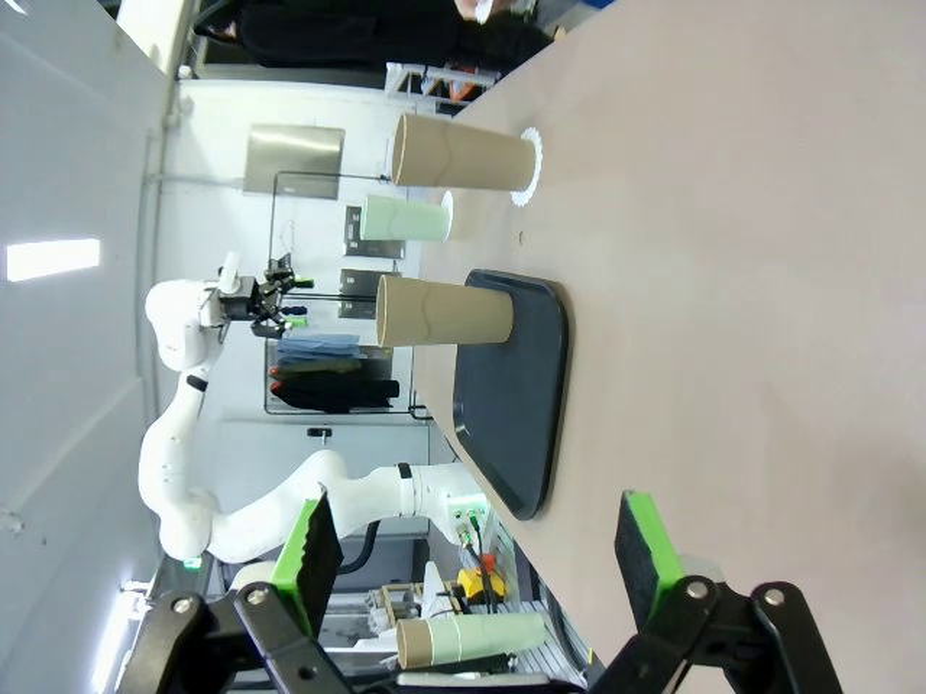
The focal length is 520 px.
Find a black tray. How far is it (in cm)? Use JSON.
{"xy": [510, 383], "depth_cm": 63.0}
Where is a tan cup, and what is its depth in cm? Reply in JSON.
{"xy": [436, 152], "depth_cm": 53.3}
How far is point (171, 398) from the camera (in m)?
3.974
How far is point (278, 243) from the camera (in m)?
3.982
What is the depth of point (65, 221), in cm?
213.5
